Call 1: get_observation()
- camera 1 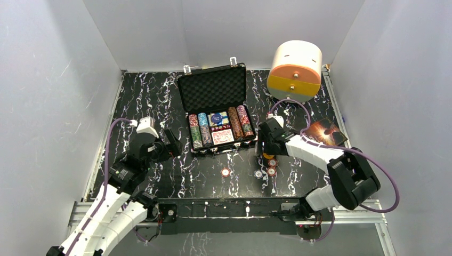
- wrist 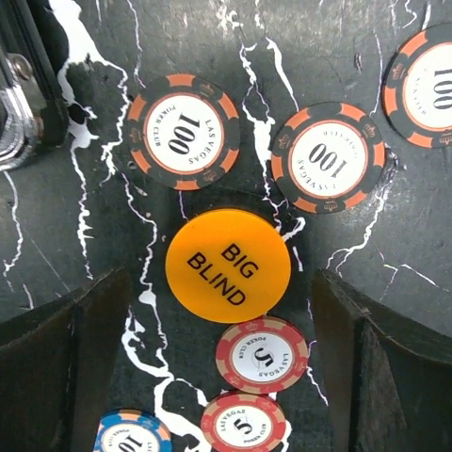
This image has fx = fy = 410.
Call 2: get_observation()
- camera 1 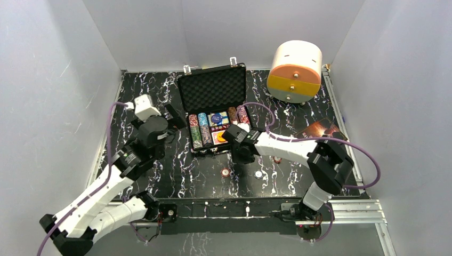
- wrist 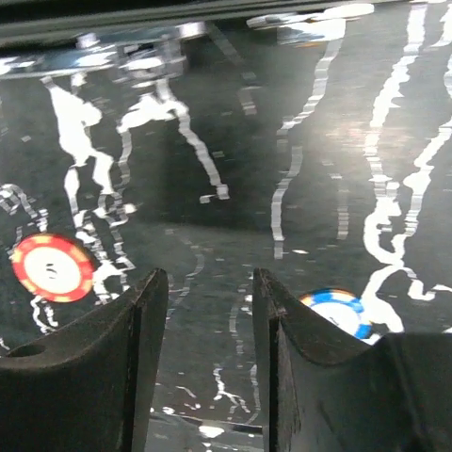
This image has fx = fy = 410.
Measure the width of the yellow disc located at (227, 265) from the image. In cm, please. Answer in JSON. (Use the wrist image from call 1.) {"estimate_cm": 5}
